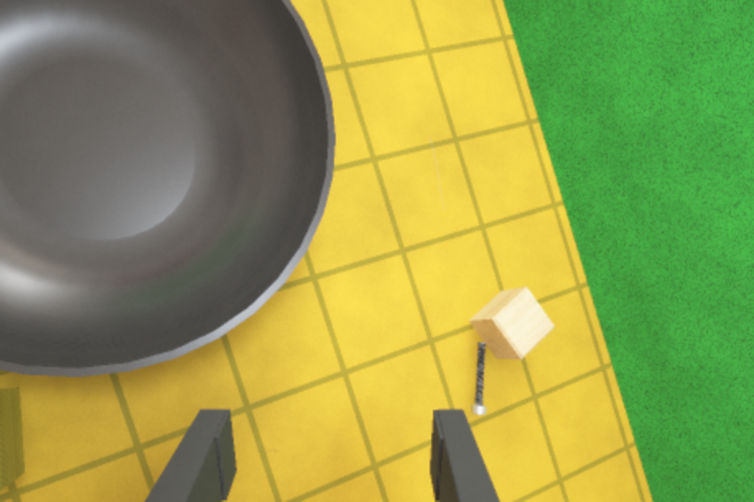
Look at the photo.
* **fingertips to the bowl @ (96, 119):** 0.171m.
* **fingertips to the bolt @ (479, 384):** 0.123m.
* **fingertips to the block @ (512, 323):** 0.125m.
